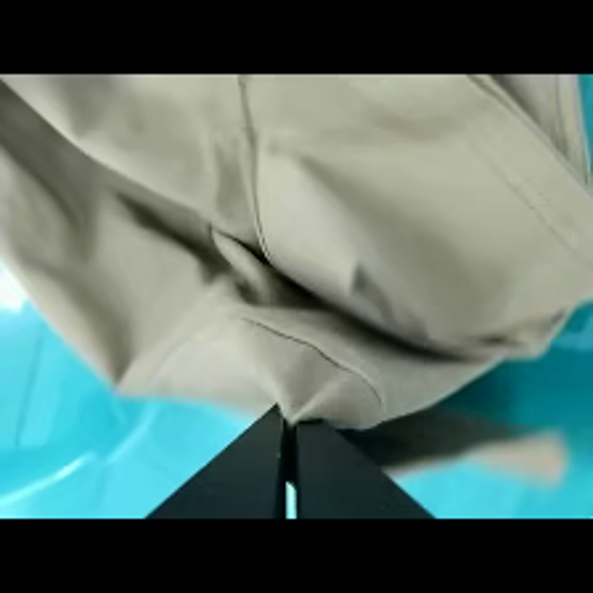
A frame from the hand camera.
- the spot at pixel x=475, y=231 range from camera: 15.7 cm
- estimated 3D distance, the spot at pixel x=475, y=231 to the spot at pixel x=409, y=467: 6.8 cm
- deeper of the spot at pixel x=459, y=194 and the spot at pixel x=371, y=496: The spot at pixel x=459, y=194
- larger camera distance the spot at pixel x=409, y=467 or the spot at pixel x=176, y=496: The spot at pixel x=409, y=467
